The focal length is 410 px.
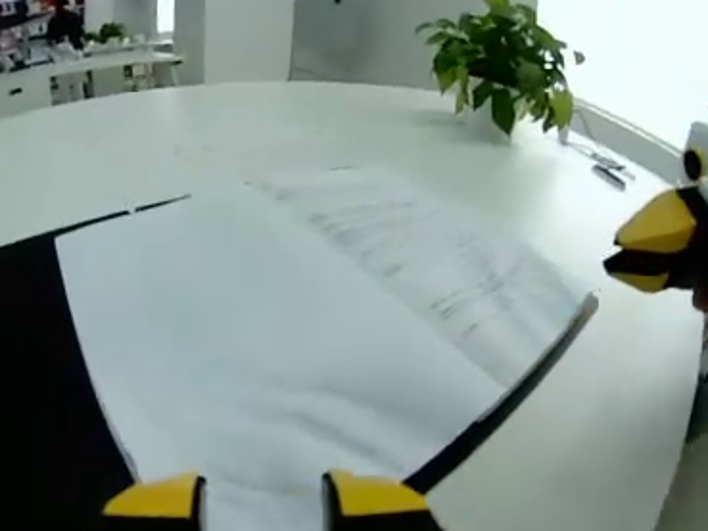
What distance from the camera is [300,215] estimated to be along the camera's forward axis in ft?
1.099

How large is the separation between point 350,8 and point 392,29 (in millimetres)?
480

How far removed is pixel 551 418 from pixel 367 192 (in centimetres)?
27.8

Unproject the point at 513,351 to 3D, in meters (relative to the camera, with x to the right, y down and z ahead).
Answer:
(0.102, 0.051, 0.237)

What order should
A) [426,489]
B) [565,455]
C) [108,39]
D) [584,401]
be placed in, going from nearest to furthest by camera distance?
1. [426,489]
2. [565,455]
3. [584,401]
4. [108,39]

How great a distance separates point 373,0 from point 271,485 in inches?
134.29

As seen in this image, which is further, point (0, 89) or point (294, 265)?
point (0, 89)

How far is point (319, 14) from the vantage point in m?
3.107

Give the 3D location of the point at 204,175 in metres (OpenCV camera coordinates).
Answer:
(-0.159, -0.100, 0.410)

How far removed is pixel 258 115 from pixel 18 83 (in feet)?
6.039

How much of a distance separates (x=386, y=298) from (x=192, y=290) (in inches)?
4.91

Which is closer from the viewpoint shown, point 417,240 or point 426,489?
point 426,489

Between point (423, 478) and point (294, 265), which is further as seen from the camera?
point (294, 265)

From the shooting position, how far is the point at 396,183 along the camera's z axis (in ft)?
1.488

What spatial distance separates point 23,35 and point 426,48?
428.4cm

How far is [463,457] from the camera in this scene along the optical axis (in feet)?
0.589

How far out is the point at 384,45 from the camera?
9.268 ft

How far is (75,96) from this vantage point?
3.416 metres

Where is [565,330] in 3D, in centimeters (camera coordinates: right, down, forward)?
(16.2, 4.5, 27.3)

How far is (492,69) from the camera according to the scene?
79.4cm

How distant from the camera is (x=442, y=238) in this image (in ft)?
1.144

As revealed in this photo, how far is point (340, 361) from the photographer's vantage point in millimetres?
210

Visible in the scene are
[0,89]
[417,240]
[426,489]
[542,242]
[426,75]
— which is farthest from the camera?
[426,75]
